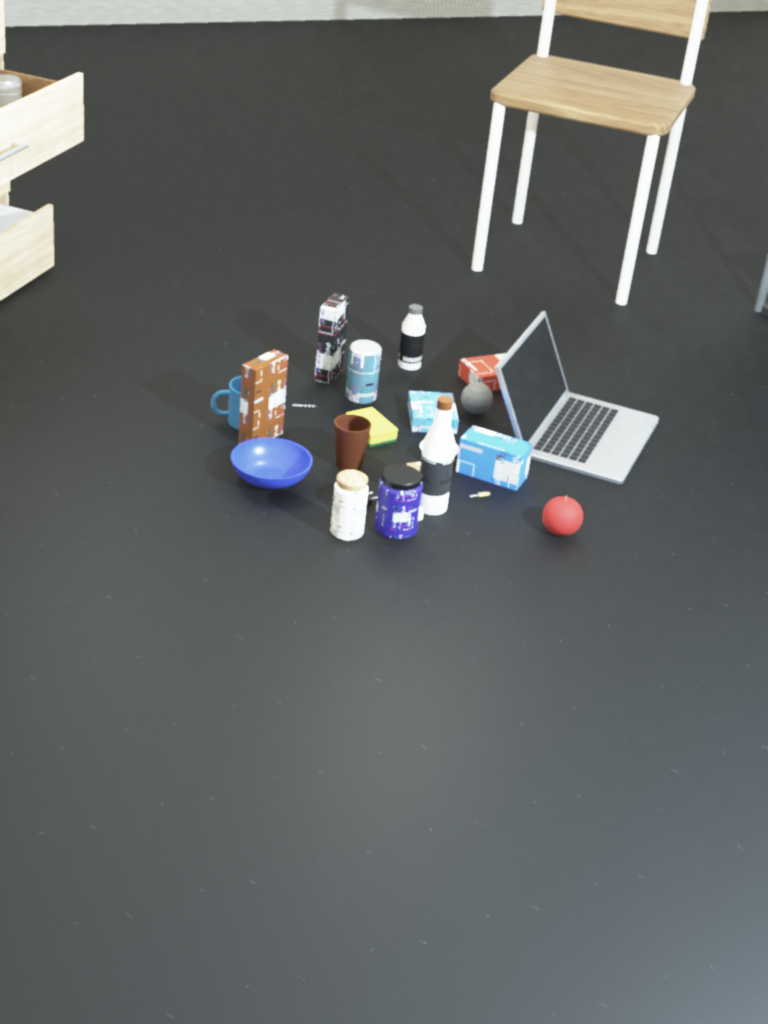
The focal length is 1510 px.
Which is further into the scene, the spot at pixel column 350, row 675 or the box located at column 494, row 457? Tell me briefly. The box located at column 494, row 457 is the farther one.
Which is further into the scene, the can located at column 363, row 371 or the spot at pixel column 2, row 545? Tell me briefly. The can located at column 363, row 371 is the farther one.
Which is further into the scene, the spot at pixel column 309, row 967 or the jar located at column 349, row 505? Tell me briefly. The jar located at column 349, row 505 is the farther one.
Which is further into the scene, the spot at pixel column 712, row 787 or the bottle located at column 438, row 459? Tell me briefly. The bottle located at column 438, row 459 is the farther one.
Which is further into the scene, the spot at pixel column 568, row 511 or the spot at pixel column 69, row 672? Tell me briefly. The spot at pixel column 568, row 511 is the farther one.
